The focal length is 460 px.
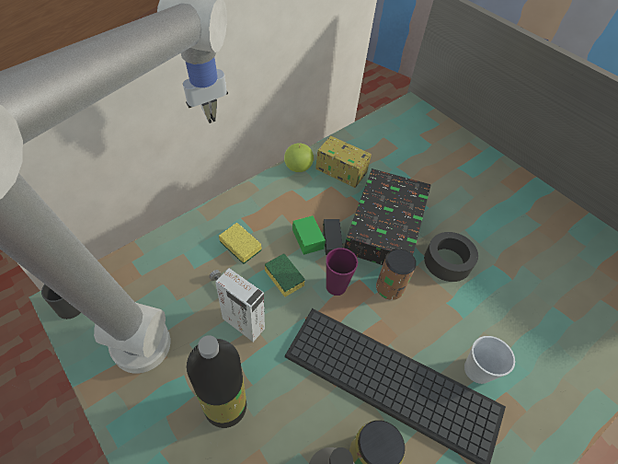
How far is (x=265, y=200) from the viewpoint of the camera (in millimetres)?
1253

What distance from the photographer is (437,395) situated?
0.956 m

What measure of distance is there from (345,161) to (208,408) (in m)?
0.728

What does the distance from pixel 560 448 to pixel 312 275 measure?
1.962 feet

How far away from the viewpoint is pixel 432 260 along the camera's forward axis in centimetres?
112.2

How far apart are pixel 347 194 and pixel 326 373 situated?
1.682 ft

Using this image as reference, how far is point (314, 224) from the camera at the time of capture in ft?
3.821

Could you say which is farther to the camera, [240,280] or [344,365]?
[344,365]

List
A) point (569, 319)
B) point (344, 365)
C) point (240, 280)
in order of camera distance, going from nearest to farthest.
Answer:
point (240, 280) < point (344, 365) < point (569, 319)

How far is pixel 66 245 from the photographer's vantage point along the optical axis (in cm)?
57.0

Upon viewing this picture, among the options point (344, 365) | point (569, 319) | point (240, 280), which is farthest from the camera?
point (569, 319)

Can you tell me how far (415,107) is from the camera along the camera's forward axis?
1.523 m

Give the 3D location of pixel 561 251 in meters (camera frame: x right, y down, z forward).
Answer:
(0.629, 0.049, 1.213)

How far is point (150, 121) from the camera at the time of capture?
1224 mm

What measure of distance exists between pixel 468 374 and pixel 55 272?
0.820 m

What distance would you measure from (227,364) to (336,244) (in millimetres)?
513

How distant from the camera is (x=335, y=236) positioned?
116.6 cm

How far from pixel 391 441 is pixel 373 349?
0.729 feet

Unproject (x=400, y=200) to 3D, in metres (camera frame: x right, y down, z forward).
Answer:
(0.231, -0.081, 1.195)

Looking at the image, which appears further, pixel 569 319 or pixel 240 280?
pixel 569 319

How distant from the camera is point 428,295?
1.111m

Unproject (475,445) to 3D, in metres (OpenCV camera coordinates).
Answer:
(0.316, 0.406, 0.908)
